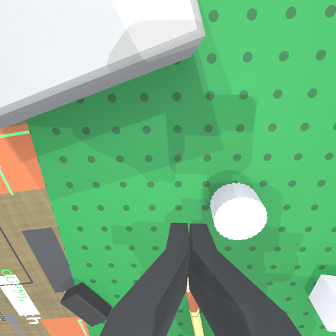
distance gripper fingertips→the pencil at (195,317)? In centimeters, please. 12.0
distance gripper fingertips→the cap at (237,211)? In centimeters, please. 4.0
